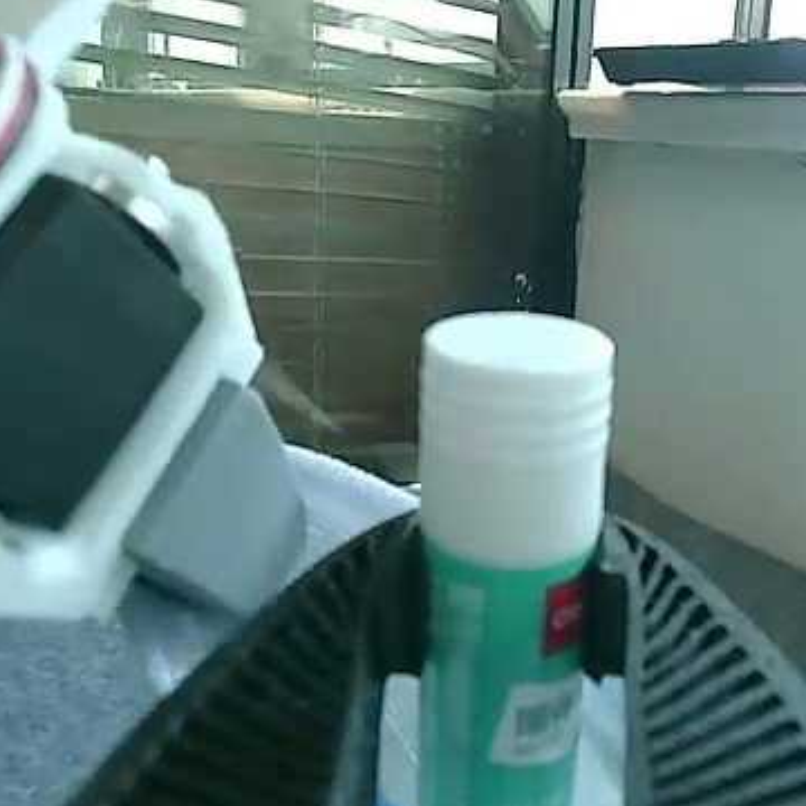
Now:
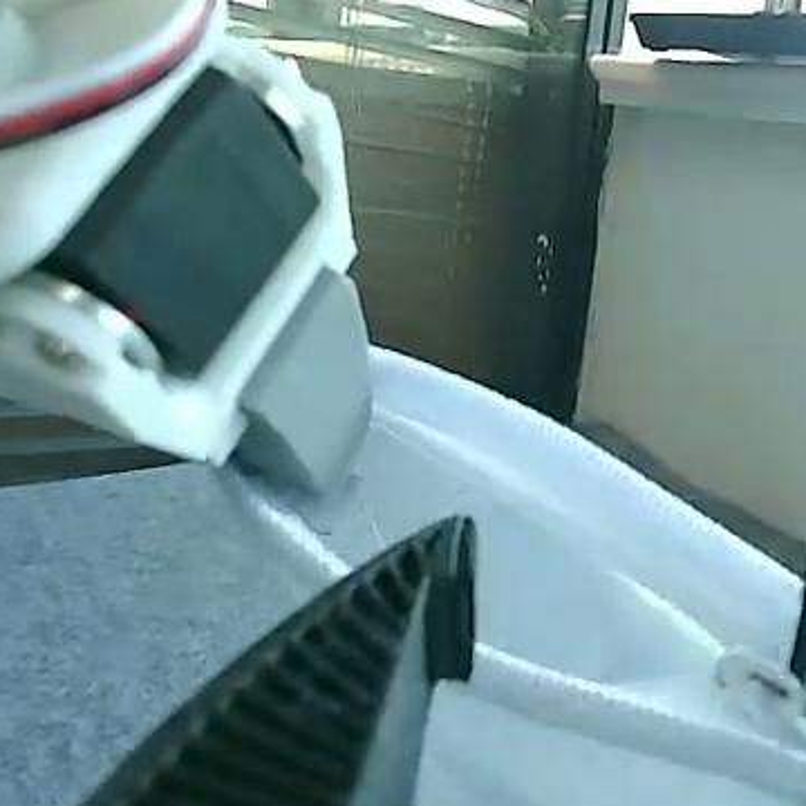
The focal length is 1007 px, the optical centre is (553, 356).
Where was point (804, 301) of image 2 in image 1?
[790, 329]
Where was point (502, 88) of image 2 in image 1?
[471, 128]
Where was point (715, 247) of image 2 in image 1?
[696, 278]
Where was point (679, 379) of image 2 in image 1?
[667, 414]
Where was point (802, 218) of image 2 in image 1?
[782, 245]
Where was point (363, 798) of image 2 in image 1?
on the gripper
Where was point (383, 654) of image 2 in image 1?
on the gripper
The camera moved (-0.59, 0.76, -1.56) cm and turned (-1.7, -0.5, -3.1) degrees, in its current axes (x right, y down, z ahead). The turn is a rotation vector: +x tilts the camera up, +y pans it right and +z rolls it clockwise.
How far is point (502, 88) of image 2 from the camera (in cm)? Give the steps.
In image 1: (471, 128)
Lens distortion: small
Corrected for the turn = (471, 128) rotated by (1.7, 0.5, 3.1) degrees = (493, 93)
Shift in x = 493 − 502 = -9 px, too small to triangulate
Estimated depth ≈ 75.6 cm
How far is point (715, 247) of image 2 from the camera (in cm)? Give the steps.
In image 1: (696, 278)
Lens distortion: small
Corrected for the turn = (696, 278) rotated by (1.7, 0.5, 3.1) degrees = (710, 256)
Shift in y = 256 − 247 = 9 px, too small to triangulate
Estimated depth ≈ 67.1 cm
